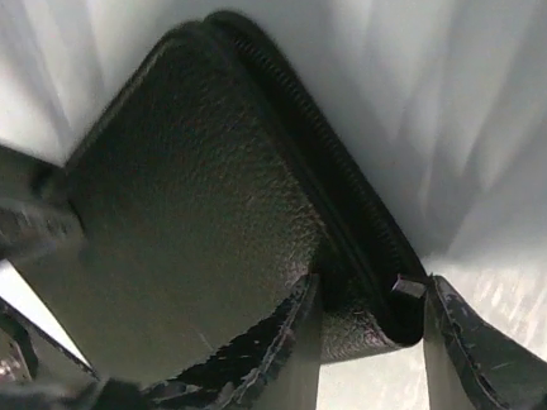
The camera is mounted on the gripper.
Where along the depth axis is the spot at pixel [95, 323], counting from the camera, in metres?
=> 0.287 m
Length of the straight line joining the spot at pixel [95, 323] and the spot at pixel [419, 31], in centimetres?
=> 22.7 cm
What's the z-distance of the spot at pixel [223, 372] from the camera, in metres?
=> 0.082 m
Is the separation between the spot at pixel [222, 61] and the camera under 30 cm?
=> Yes
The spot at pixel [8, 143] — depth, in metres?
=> 0.290 m
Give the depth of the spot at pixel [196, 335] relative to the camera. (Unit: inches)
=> 8.8 in
